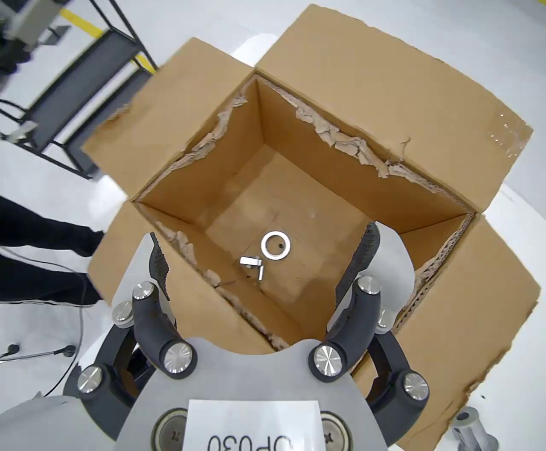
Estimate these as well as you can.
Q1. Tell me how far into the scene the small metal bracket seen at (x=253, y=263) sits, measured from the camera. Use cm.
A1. 33.6

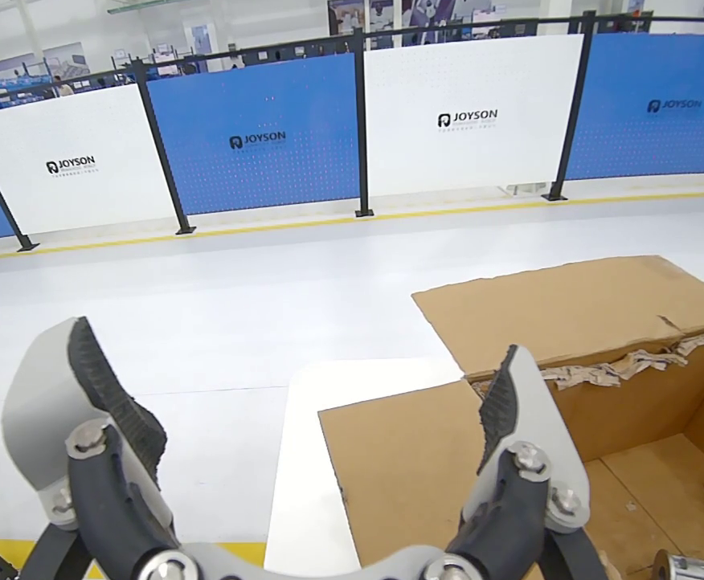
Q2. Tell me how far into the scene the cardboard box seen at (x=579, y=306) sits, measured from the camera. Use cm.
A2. 38.1

